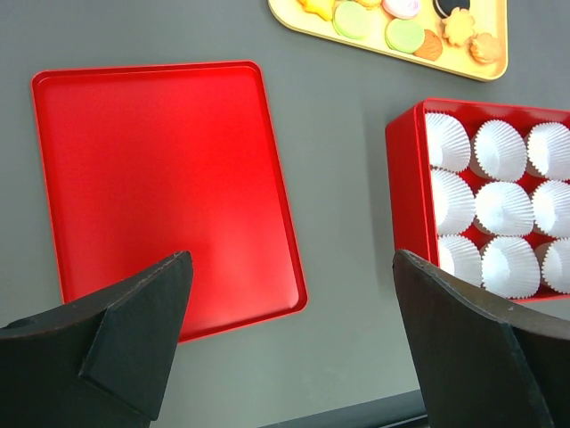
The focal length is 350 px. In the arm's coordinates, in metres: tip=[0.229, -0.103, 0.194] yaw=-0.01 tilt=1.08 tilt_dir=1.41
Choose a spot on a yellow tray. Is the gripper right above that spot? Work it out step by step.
Yellow tray: at (454, 55)
Going straight down, the gripper lands at: (239, 271)
Offset right in the image ~ 0.252 m
Offset up in the image ~ 0.261 m
Image right, in the arm's axes = (cos(yaw), sin(yaw)) = (cos(-0.01), sin(-0.01)) = (1.000, -0.010)
Image up, in the arm's axes = (-sin(yaw), cos(yaw)) = (0.010, 1.000)
Move = offset right * image right + offset up * image up = 0.252 * (1.000, -0.010) + 0.261 * (0.010, 1.000) = (0.255, 0.258) m
Goal = tip + move = (0.229, -0.103) + (0.255, 0.258) = (0.484, 0.155) m
Distance to move = sqrt(0.255**2 + 0.258**2) = 0.363 m
Lined up (within 0.02 m)? 0.363 >= 0.02, so no
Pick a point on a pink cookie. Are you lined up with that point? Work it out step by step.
Pink cookie: at (401, 12)
Going straight down, the gripper lands at: (239, 271)
Offset right in the image ~ 0.169 m
Offset up in the image ~ 0.288 m
Image right, in the arm's axes = (cos(yaw), sin(yaw)) = (cos(-0.01), sin(-0.01)) = (1.000, -0.010)
Image up, in the arm's axes = (-sin(yaw), cos(yaw)) = (0.010, 1.000)
Move = offset right * image right + offset up * image up = 0.169 * (1.000, -0.010) + 0.288 * (0.010, 1.000) = (0.172, 0.286) m
Goal = tip + move = (0.229, -0.103) + (0.172, 0.286) = (0.401, 0.183) m
Distance to move = sqrt(0.172**2 + 0.286**2) = 0.334 m
Lined up (within 0.02 m)? 0.334 >= 0.02, so no
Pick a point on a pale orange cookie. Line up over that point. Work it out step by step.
Pale orange cookie: at (458, 31)
Going straight down, the gripper lands at: (239, 271)
Offset right in the image ~ 0.248 m
Offset up in the image ~ 0.282 m
Image right, in the arm's axes = (cos(yaw), sin(yaw)) = (cos(-0.01), sin(-0.01)) = (1.000, -0.010)
Image up, in the arm's axes = (-sin(yaw), cos(yaw)) = (0.010, 1.000)
Move = offset right * image right + offset up * image up = 0.248 * (1.000, -0.010) + 0.282 * (0.010, 1.000) = (0.251, 0.280) m
Goal = tip + move = (0.229, -0.103) + (0.251, 0.280) = (0.480, 0.177) m
Distance to move = sqrt(0.251**2 + 0.280**2) = 0.376 m
Lined up before the move (within 0.02 m)? 0.376 >= 0.02, so no
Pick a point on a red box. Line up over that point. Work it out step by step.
Red box: at (406, 140)
Going straight down, the gripper lands at: (239, 271)
Offset right in the image ~ 0.158 m
Offset up in the image ~ 0.130 m
Image right, in the arm's axes = (cos(yaw), sin(yaw)) = (cos(-0.01), sin(-0.01)) = (1.000, -0.010)
Image up, in the arm's axes = (-sin(yaw), cos(yaw)) = (0.010, 1.000)
Move = offset right * image right + offset up * image up = 0.158 * (1.000, -0.010) + 0.130 * (0.010, 1.000) = (0.159, 0.128) m
Goal = tip + move = (0.229, -0.103) + (0.159, 0.128) = (0.388, 0.025) m
Distance to move = sqrt(0.159**2 + 0.128**2) = 0.204 m
Lined up before the move (within 0.02 m)? 0.204 >= 0.02, so no
